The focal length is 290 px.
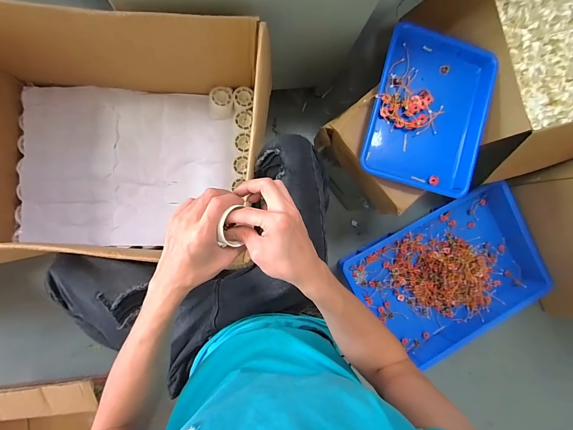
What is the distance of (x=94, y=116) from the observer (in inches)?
27.47

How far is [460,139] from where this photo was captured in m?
0.658

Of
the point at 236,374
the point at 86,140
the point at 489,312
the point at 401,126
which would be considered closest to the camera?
the point at 236,374

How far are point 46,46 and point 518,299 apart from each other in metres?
1.489

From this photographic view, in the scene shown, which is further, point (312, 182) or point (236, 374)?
point (312, 182)

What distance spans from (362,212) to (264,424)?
76.7cm

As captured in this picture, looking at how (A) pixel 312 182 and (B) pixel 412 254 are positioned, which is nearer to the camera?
(A) pixel 312 182

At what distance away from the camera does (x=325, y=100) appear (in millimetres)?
936

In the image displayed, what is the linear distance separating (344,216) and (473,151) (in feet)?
1.353

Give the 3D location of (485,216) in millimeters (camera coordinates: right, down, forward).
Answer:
(694, 6, 1010)

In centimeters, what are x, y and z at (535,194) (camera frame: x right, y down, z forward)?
(82.7, -6.8, 96.2)

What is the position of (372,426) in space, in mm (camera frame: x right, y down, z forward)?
(72, 178, 243)

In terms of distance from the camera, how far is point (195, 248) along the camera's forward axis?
32.7 cm

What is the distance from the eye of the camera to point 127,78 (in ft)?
2.410

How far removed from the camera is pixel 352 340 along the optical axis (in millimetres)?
375

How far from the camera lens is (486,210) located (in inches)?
39.69

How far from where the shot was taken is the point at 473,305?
0.976 meters

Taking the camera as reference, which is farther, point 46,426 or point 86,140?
point 46,426

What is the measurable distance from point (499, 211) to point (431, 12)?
66.2 centimetres

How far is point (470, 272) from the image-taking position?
38.40 inches

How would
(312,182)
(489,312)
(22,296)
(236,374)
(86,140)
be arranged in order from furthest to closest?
(489,312)
(22,296)
(86,140)
(312,182)
(236,374)

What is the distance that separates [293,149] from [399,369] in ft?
1.184

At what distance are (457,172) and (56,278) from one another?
872 mm
